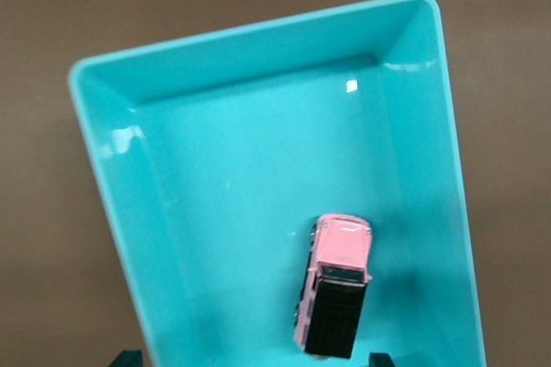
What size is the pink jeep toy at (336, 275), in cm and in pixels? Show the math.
Actual span ~ 12.6 cm
Edges: (321, 355), (349, 214)
Span in the image = sqrt((349 - 321)**2 + (355 - 214)**2) = 144 px
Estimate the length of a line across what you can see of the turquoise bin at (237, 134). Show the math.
Actual span ~ 24.0 cm
Edges: (125, 275), (465, 206)
Span in the image = sqrt((465 - 125)**2 + (275 - 206)**2) = 347 px
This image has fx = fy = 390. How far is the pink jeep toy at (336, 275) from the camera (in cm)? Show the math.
Depth = focal length * actual span / span in the image = 390 * 12.6 / 144 = 34.1 cm
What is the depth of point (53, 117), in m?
0.328
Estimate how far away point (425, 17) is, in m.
0.250
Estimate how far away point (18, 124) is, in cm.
32.6
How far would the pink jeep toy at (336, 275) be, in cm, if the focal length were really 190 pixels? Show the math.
Depth = focal length * actual span / span in the image = 190 * 12.6 / 144 = 16.6 cm
